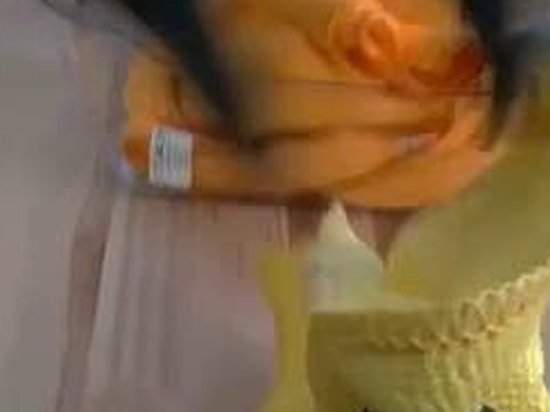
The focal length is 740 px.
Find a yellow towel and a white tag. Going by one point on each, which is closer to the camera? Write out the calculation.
Yellow towel: at (408, 342), depth ≈ 9.7 cm
White tag: at (173, 141), depth ≈ 35.9 cm
Comparison: 9.7 < 35.9
Answer: yellow towel
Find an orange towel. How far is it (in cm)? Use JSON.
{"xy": [333, 14], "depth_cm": 29.6}
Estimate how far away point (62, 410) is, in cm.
30.3
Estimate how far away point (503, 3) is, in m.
0.14
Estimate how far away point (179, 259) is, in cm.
35.8
